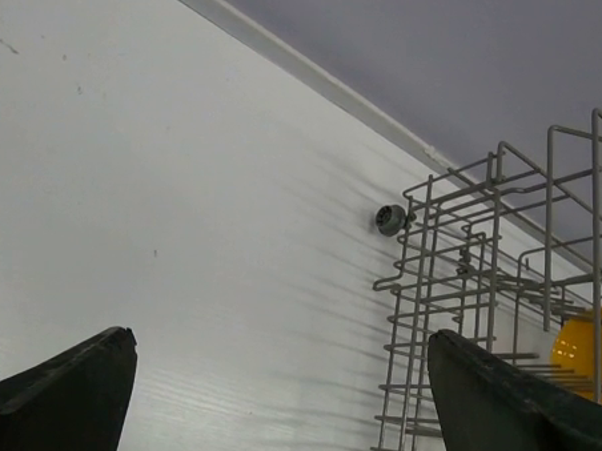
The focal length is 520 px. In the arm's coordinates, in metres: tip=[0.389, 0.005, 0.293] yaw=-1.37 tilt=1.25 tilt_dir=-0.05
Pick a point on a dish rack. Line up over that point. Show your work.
Dish rack: at (493, 281)
Going straight down, the gripper lands at: (64, 391)
Offset right in the image ≈ 0.296 m
Offset up in the image ≈ 0.092 m
Image right, in the arm's axes = (cos(yaw), sin(yaw)) = (cos(-1.37), sin(-1.37)) = (0.199, -0.980)
Image up, in the arm's axes = (-sin(yaw), cos(yaw)) = (0.980, 0.199)
Move = offset right · image right + offset up · image up = 0.296 · (0.199, -0.980) + 0.092 · (0.980, 0.199) = (0.149, -0.272) m
New position = tip + move = (0.389, 0.005) + (0.149, -0.272) = (0.538, -0.267) m
Distance to move = √(0.149² + (-0.272)²) = 0.310 m
Lined up before moving (within 0.02 m)? 0.310 ≥ 0.02, so no
